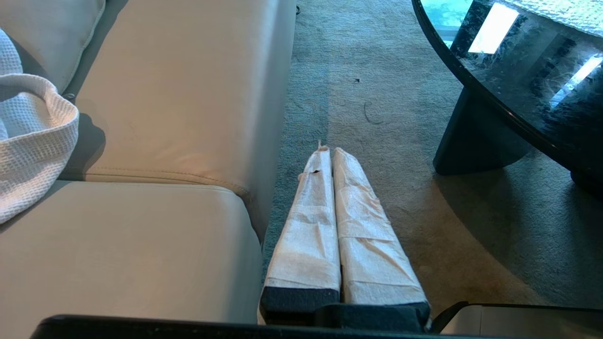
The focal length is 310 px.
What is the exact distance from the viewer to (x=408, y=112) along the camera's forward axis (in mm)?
961

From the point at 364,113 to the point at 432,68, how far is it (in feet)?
1.101

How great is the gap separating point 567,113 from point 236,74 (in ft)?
1.418

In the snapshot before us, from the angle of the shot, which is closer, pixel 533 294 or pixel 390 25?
pixel 533 294

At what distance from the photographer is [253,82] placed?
429mm

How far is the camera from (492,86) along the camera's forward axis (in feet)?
1.323

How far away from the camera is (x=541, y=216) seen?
2.555ft

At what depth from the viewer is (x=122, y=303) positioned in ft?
0.883

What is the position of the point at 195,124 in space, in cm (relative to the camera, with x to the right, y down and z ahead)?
(-13.1, -6.5, 37.9)

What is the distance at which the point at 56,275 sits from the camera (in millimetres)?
280

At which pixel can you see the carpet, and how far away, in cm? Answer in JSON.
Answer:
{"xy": [400, 117], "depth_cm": 95.0}

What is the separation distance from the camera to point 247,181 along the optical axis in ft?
1.204

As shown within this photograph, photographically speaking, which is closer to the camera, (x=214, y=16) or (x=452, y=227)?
(x=214, y=16)

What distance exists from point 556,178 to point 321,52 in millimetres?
833

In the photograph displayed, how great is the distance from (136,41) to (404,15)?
1.131m

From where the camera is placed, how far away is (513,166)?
0.852m

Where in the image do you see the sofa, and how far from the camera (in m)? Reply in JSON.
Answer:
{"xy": [179, 93], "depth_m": 0.398}

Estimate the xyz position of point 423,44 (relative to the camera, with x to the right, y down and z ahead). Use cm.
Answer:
(45.9, -49.3, 113.0)

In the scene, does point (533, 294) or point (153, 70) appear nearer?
point (153, 70)
